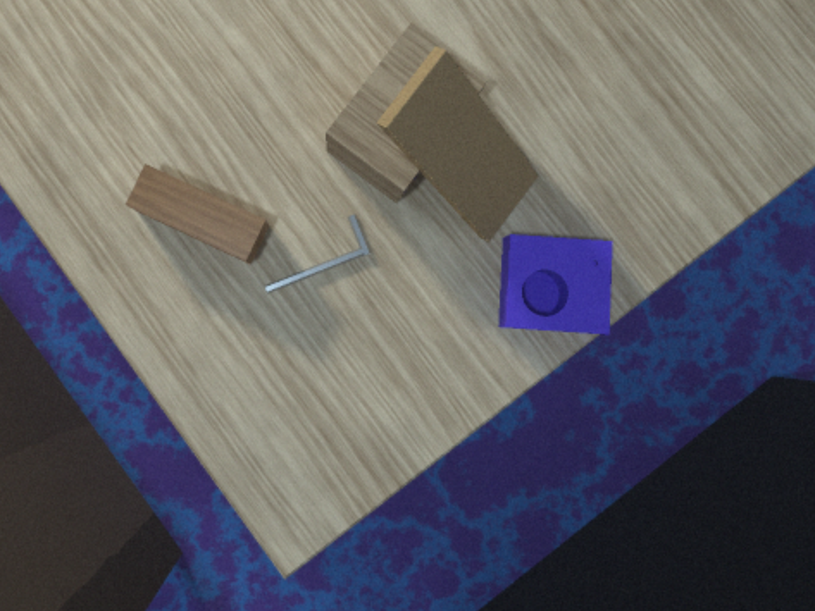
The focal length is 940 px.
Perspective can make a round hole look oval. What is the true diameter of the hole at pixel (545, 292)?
about 33 millimeters
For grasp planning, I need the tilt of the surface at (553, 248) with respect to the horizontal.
about 0°
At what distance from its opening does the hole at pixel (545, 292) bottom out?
about 28 millimeters
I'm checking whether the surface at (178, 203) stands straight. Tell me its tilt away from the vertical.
about 90°
